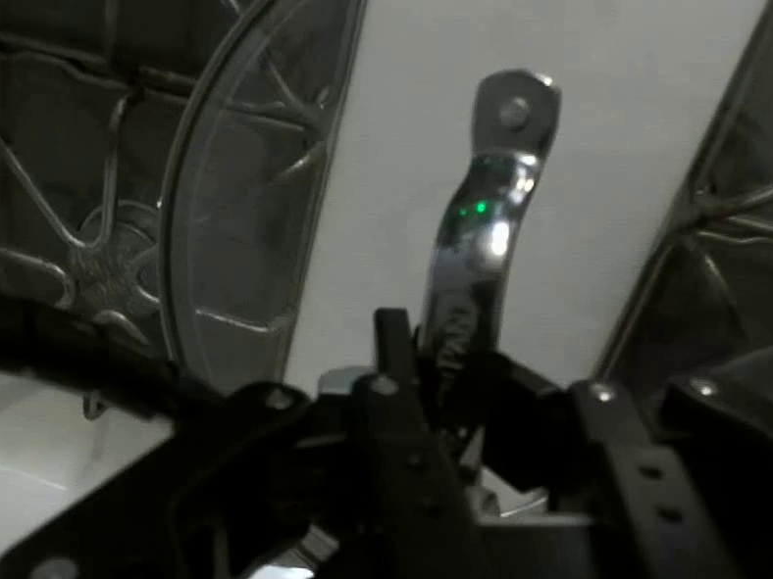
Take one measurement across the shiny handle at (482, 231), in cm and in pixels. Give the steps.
Actual size ≈ 6.6 cm
Edges: (445, 369), (527, 71)
Size in the image = √((527 - 445)² + (369 - 71)²) = 309 px
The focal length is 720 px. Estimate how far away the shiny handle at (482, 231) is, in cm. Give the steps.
Depth = focal length · actual size / size in the image = 720 · 6.6 / 309 = 15.4 cm
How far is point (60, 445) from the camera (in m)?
0.506
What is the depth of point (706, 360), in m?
0.374
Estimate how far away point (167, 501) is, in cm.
9.8
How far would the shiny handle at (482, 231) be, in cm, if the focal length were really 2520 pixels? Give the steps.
Depth = focal length · actual size / size in the image = 2520 · 6.6 / 309 = 53.8 cm
